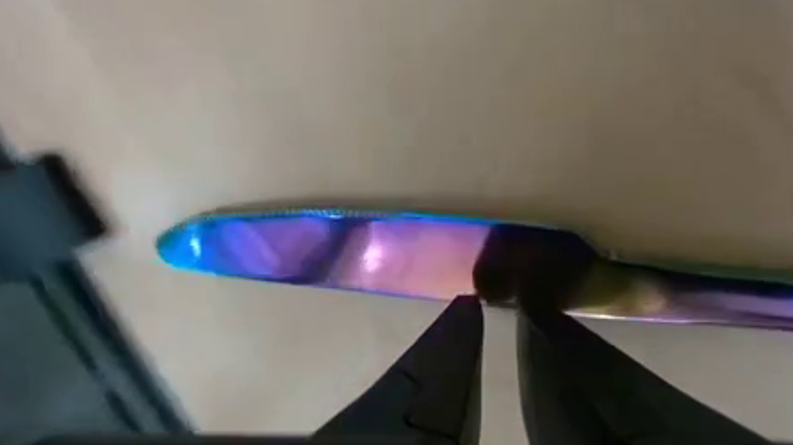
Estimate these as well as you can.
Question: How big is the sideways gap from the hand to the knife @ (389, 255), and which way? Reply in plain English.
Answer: To be in line with the knife @ (389, 255), the fingertips should slide 2.2 cm to the left.

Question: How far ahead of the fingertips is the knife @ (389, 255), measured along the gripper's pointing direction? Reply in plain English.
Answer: Measured along the approach axis, the fingertips are short of the knife @ (389, 255) by 1.1 cm.

